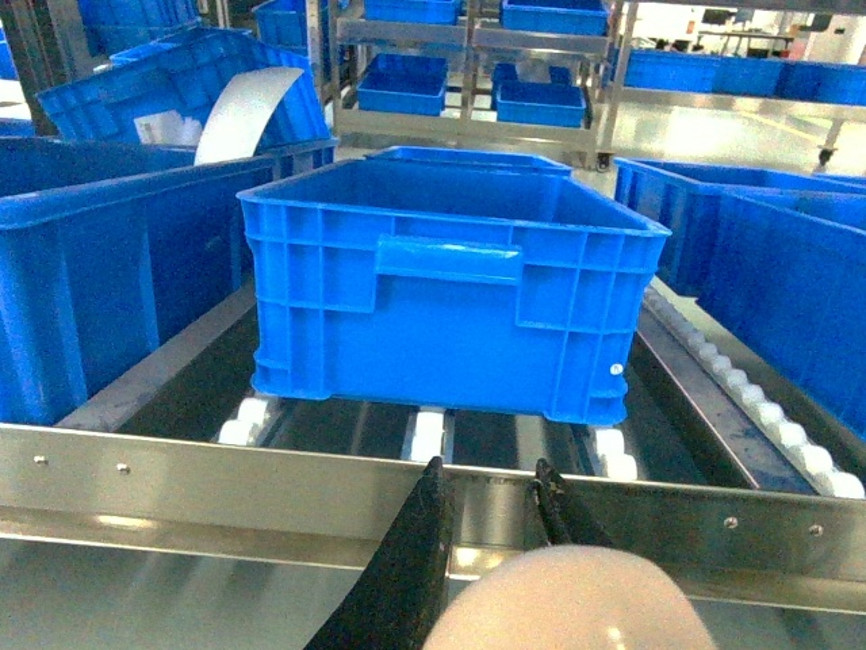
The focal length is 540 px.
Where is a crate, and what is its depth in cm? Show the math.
Position in the image: (447, 298)
Opposite edges: (255, 262), (642, 298)
Size in pixels = √((642 - 255)² + (298 - 262)²) = 389 px
Real size ≈ 28.4 cm
Distance from the camera = focal length × real size / size in pixels = 540 × 28.4 / 389 = 39.4 cm
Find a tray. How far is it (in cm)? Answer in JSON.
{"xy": [444, 336], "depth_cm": 41.1}
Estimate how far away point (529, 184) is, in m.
0.777
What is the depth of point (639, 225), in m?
0.413
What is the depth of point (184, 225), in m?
0.500
